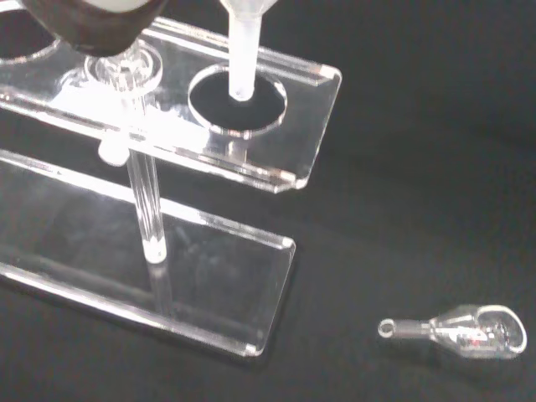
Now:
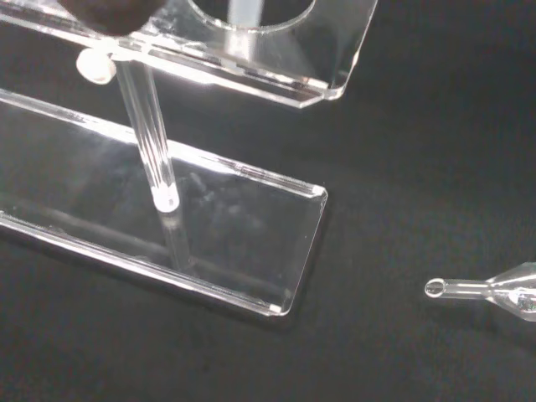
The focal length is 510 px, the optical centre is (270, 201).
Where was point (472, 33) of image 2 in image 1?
[419, 105]
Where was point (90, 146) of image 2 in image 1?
[85, 203]
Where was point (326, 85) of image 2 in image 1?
[294, 175]
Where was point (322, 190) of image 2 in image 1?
[291, 242]
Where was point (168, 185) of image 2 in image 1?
[158, 239]
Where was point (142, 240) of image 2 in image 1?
[132, 288]
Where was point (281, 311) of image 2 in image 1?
[256, 352]
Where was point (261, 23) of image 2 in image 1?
[246, 127]
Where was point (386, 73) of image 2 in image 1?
[345, 140]
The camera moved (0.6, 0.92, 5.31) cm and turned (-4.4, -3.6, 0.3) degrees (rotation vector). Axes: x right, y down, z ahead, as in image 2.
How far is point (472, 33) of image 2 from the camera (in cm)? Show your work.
Same point in image 1: (419, 105)
Lens distortion: small
Without the rotation = (419, 105) rotated by (4.4, 3.6, -0.3) degrees = (457, 60)
Disparity in y = 60 - 33 = 27 px
Pixels from centre = 60 - 201 = -141 px
Depth = (focal length * move down - pixels from centre * move ahead) / disparity = (510 * 0.92 - (-141) * 5.31) / 27 = (469.2 - (-748.71)) / 27 = 1217.91 / 27 = 45.1 cm
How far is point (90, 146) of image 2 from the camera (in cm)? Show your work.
Same point in image 1: (85, 203)
Lens distortion: small
Without the rotation = (85, 203) rotated by (4.4, 3.6, -0.3) degrees = (120, 165)
Disparity in x = 120 - 90 = 30 px
Pixels from centre = 120 - 270 = -150 px
Depth = (focal length * move right - pixels from centre * move ahead) / disparity = (510 * 0.6 - (-150) * 5.31) / 30 = (306 - (-796.5)) / 30 = 1102.5 / 30 = 36.8 cm
